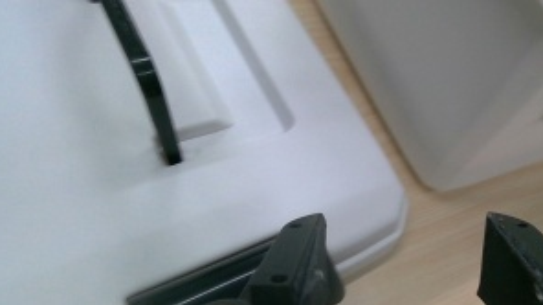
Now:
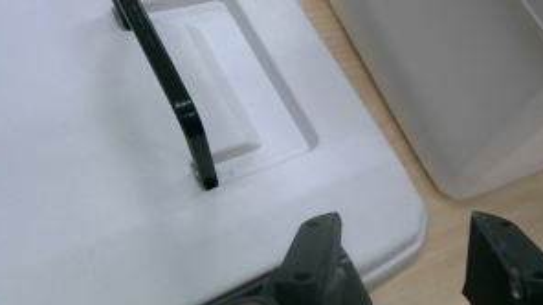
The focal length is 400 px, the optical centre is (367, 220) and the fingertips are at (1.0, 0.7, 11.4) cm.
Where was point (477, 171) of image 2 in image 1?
[458, 160]
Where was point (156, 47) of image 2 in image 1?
[118, 9]
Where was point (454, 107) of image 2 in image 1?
[436, 89]
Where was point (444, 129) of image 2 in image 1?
[427, 115]
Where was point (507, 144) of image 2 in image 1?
[490, 123]
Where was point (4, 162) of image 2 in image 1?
out of view
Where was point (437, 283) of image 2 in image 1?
[419, 277]
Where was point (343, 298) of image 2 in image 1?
[321, 300]
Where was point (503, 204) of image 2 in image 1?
[489, 200]
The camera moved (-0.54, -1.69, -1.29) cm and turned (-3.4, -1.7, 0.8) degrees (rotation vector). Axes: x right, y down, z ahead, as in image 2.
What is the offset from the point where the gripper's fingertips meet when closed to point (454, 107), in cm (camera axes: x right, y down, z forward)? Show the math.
In image 1: (436, 89)
Lens distortion: small
Corrected for the turn = (436, 89) rotated by (3.4, 1.7, -0.8) degrees = (448, 60)
Shift in y = 60 − 107 = -47 px
Pixels from centre = 60 − 220 = -160 px
Depth = (focal length × move down − pixels from centre × move ahead) / shift = (400 × (-1.69) − (-160) × (-1.29)) / (-47) = (-676 − 206.4) / (-47) = -882.4 / (-47) = 18.8 cm
Right of the camera = (x − centre x) × depth / focal length = (454 − 367) × 18.8 / 400 = 4.1 cm
Down from the camera = (y − centre y) × depth / focal length = (107 − 220) × 18.8 / 400 = -5.3 cm
Offset = (right, down, depth) − fingertips = (4.1, -5.3, 18.8) − (1.0, 0.7, 11.4) = (3.1, -6.0, 7.4) cm
Is that point where the fingertips would close? no
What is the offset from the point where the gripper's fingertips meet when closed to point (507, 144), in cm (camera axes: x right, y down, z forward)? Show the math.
In image 1: (490, 123)
Lens distortion: small
Corrected for the turn = (490, 123) rotated by (3.4, 1.7, -0.8) degrees = (504, 95)
Shift in y = 95 − 144 = -49 px
Pixels from centre = 95 − 220 = -125 px
Depth = (focal length × move down − pixels from centre × move ahead) / shift = (400 × (-1.69) − (-125) × (-1.29)) / (-49) = (-676 − 161.25) / (-49) = -837.25 / (-49) = 17.1 cm
Right of the camera = (x − centre x) × depth / focal length = (507 − 367) × 17.1 / 400 = 6.0 cm
Down from the camera = (y − centre y) × depth / focal length = (144 − 220) × 17.1 / 400 = -3.2 cm
Offset = (right, down, depth) − fingertips = (6.0, -3.2, 17.1) − (1.0, 0.7, 11.4) = (5.0, -3.9, 5.7) cm
Is that point where the fingertips would close? no
